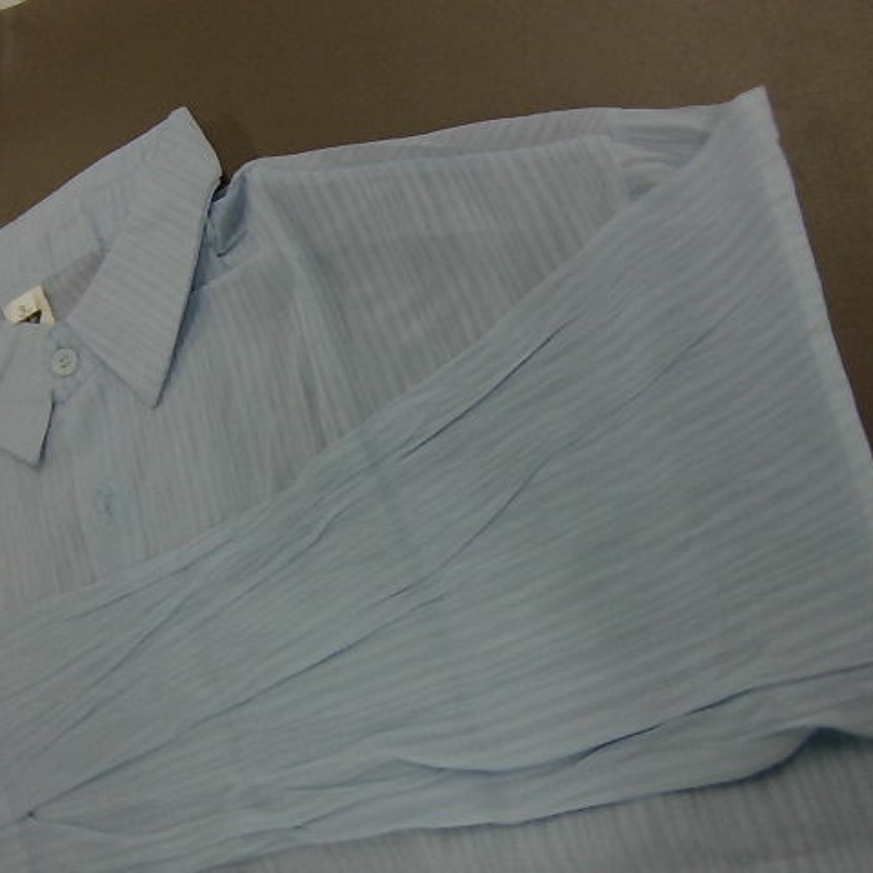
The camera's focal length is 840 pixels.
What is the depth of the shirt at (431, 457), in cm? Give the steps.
True size ≈ 24.6 cm
Edges: (431, 135), (431, 826)
Size in the image = 826 - 135 = 691 px
Distance = focal length × true size / size in the image = 840 × 24.6 / 691 = 29.9 cm
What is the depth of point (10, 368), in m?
0.389
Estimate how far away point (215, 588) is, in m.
0.328
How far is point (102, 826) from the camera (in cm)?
33.2
